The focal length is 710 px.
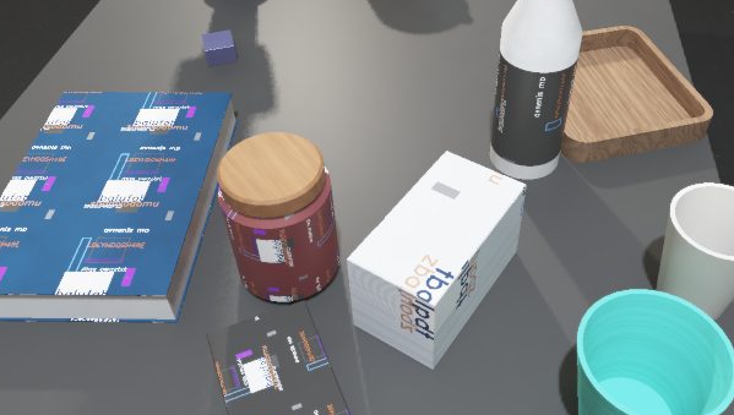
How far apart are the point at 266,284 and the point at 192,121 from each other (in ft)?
0.60

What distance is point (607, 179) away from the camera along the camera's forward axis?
1.864ft

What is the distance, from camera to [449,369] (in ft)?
1.50

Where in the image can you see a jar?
(279, 216)

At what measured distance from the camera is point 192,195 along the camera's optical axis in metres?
0.54

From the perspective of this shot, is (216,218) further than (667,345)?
Yes

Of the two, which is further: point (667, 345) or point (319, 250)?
point (319, 250)

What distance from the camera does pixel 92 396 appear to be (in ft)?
1.51

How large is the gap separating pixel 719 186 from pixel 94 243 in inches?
16.75

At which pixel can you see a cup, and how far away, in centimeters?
(650, 375), 43.1 centimeters

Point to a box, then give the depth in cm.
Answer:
[435,257], 43.0 cm

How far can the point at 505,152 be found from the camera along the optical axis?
56.3cm

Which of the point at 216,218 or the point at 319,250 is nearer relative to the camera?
the point at 319,250

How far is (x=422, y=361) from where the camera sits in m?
0.46

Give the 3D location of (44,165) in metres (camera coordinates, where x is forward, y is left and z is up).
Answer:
(0.566, 0.251, 0.033)

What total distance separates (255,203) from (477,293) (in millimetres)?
160

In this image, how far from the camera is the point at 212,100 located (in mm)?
614

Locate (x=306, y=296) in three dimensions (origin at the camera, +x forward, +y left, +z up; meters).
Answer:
(0.496, 0.041, -0.062)

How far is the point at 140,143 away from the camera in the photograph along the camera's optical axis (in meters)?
0.58

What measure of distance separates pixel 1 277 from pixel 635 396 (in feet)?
1.38
